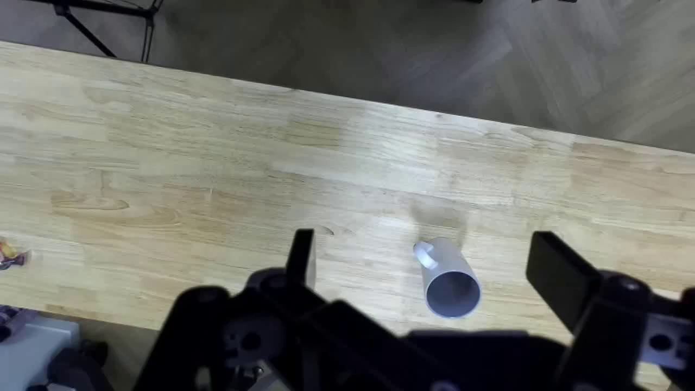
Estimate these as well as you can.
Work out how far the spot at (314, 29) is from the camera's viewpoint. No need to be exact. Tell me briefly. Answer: Approximately 50 in.
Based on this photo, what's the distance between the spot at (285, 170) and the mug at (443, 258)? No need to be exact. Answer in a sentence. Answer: The distance is about 12 in.
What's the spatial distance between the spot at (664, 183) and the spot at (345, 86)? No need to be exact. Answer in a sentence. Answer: That's roughly 36 in.
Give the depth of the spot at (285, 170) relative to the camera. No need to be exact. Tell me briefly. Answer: About 27 in from the camera.
